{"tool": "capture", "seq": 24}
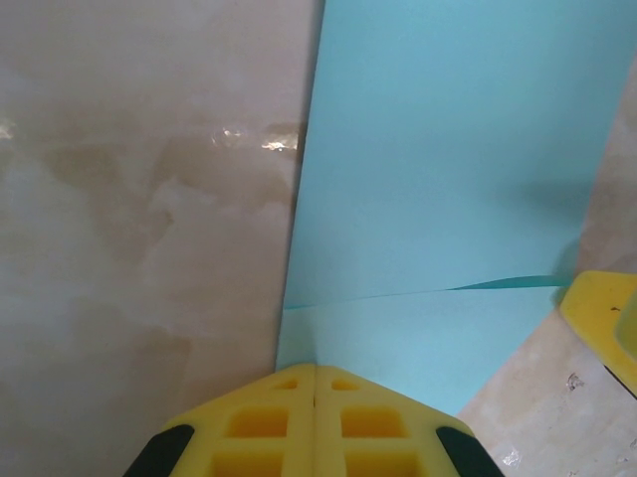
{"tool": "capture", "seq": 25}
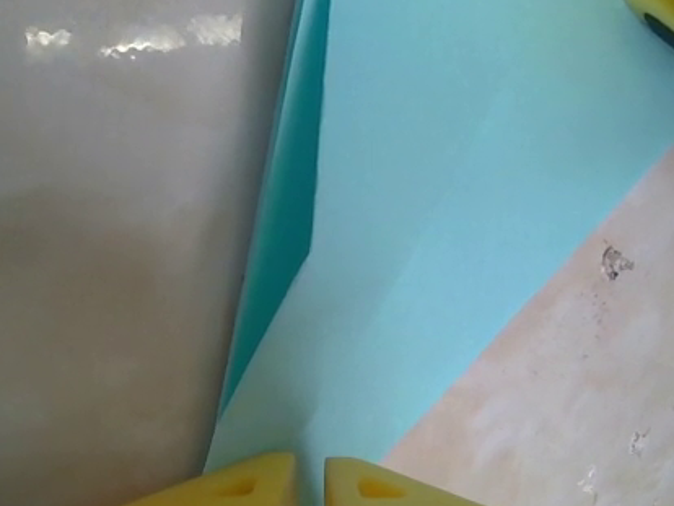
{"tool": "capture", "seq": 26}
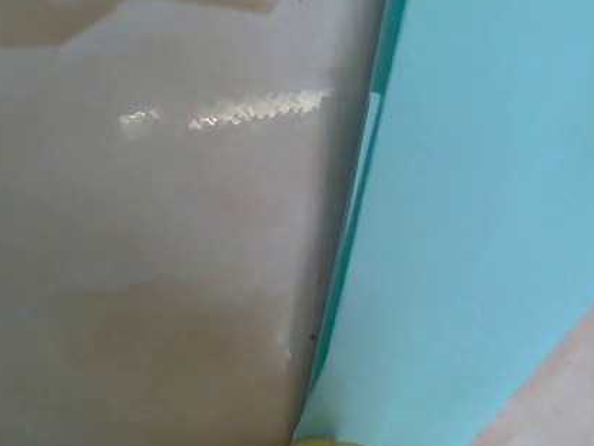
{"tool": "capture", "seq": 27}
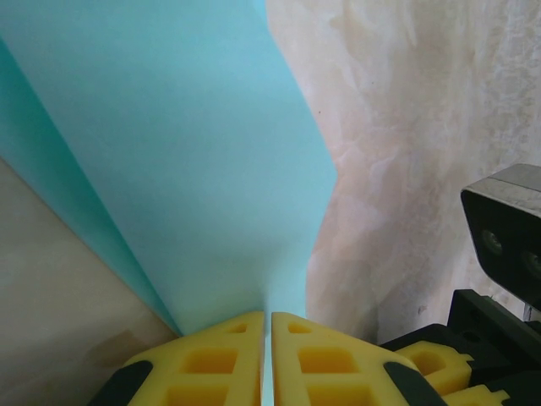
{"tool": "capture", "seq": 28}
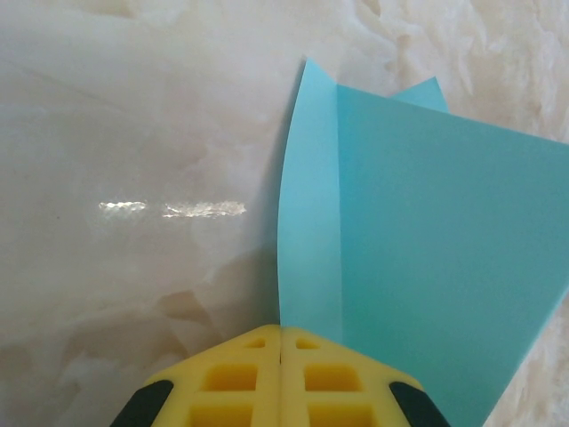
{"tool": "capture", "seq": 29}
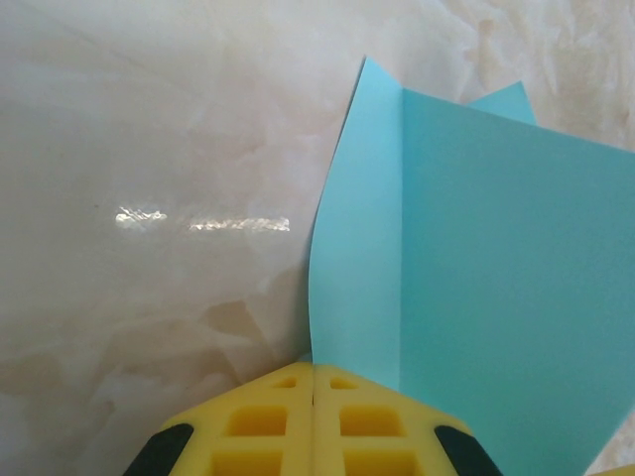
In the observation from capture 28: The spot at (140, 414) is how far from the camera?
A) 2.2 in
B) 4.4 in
A
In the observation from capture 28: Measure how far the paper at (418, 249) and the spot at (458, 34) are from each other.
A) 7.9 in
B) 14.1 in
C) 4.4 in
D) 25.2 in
C
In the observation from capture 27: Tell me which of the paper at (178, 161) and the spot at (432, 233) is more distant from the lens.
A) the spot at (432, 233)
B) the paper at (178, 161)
A
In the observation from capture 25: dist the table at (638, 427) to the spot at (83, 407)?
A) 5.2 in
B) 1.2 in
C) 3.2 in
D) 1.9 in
A
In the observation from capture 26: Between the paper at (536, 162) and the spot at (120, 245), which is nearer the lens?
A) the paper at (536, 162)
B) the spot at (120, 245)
B
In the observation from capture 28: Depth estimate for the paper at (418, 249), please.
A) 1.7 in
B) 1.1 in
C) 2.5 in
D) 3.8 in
D
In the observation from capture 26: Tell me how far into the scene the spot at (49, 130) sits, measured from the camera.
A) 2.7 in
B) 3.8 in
A
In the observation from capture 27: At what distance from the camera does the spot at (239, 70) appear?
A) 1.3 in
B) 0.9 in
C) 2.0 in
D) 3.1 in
D
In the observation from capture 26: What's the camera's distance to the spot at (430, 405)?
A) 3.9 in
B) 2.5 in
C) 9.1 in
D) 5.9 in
A
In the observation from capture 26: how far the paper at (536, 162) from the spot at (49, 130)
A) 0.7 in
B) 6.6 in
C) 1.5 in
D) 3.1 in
D
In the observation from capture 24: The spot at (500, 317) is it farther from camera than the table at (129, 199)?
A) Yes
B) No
A
